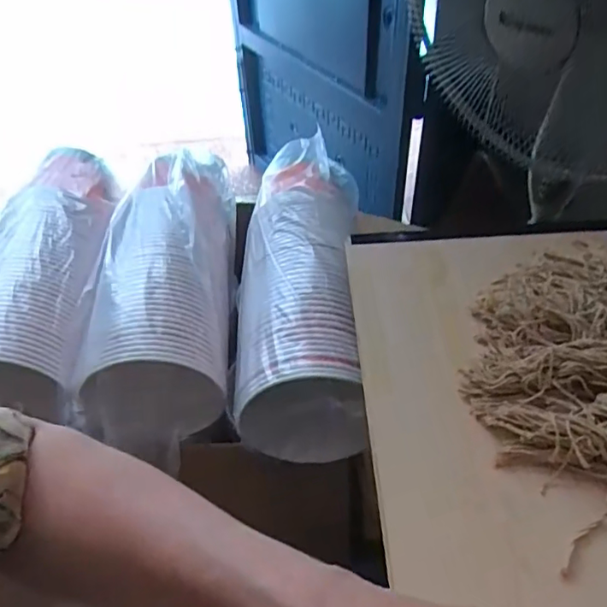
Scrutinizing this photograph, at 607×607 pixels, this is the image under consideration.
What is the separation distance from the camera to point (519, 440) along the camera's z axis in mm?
452

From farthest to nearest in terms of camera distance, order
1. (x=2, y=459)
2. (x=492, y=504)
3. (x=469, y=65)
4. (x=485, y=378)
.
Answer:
1. (x=469, y=65)
2. (x=485, y=378)
3. (x=492, y=504)
4. (x=2, y=459)

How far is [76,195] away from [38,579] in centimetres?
63.9

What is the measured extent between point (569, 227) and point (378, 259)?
0.895 feet

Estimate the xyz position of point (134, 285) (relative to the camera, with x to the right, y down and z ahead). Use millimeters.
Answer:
(-202, -21, 672)

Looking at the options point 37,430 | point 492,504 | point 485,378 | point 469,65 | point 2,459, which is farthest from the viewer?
point 469,65

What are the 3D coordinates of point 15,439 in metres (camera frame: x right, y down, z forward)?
(-0.146, 0.069, 0.285)

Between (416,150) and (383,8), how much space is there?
0.328 metres

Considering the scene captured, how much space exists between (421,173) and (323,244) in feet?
2.416

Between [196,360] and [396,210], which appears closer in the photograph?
[196,360]

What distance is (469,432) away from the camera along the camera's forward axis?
477 millimetres

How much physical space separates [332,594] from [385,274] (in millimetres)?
429

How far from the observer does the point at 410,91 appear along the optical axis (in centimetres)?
121.4

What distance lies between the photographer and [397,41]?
1186mm

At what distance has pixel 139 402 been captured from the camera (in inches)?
25.28

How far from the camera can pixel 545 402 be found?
48.1 centimetres

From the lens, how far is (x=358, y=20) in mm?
2640

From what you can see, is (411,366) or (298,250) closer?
(411,366)

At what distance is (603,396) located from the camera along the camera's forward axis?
0.469 metres

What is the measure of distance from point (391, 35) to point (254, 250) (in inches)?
27.84

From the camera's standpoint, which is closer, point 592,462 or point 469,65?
point 592,462

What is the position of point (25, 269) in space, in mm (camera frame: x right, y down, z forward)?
(-345, -42, 696)

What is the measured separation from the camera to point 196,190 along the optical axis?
0.810 meters
